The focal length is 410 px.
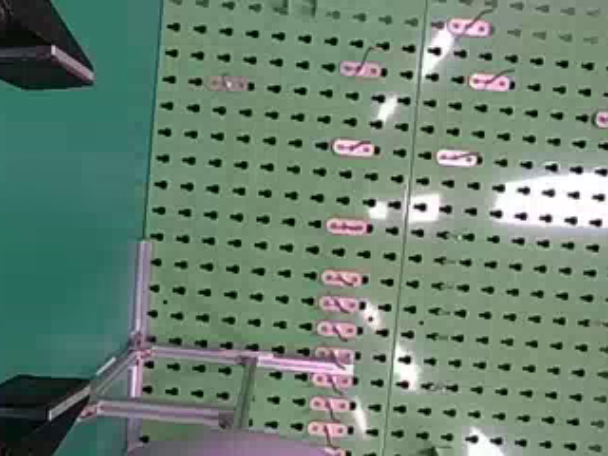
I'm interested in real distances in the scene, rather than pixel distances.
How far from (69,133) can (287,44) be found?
450 mm

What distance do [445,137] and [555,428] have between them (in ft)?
2.025

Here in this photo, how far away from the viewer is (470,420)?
32.19 inches

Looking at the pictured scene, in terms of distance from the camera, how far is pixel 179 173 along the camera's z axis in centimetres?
76.9

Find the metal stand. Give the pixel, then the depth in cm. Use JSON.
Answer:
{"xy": [160, 409], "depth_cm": 54.2}

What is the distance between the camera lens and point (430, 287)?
805 millimetres

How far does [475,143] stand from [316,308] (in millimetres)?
442

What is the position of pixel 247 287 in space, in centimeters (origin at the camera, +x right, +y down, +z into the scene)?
(-10.8, 11.5, 78.4)

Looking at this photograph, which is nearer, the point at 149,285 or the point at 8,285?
the point at 8,285

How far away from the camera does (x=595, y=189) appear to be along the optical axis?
816 mm

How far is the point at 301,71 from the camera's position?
77.7cm

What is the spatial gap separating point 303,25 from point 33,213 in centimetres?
58.4

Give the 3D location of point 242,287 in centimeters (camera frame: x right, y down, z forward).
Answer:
(-11.9, 11.5, 78.3)

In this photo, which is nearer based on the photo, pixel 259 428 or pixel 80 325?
pixel 80 325

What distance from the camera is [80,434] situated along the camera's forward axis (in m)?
0.575

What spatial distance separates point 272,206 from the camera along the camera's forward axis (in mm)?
782

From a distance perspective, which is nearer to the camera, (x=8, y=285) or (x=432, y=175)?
(x=8, y=285)

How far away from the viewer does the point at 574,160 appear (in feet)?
2.665
